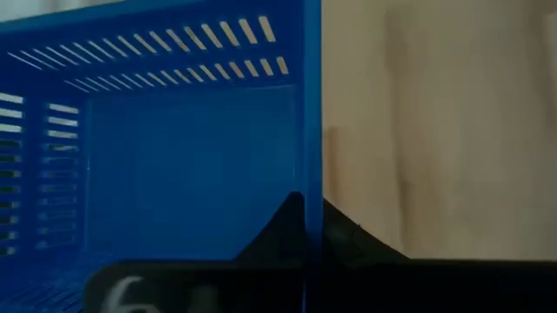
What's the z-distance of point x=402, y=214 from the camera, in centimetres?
I'd say 31.1 cm.
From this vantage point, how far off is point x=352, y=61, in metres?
Around 0.355 m.
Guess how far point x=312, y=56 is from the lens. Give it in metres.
0.083 m or so.
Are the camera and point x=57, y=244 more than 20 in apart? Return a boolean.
False
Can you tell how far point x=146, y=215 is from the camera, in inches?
The camera is 7.7 in from point x=146, y=215.
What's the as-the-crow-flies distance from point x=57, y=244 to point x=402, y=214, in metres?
Estimated: 0.313 m.
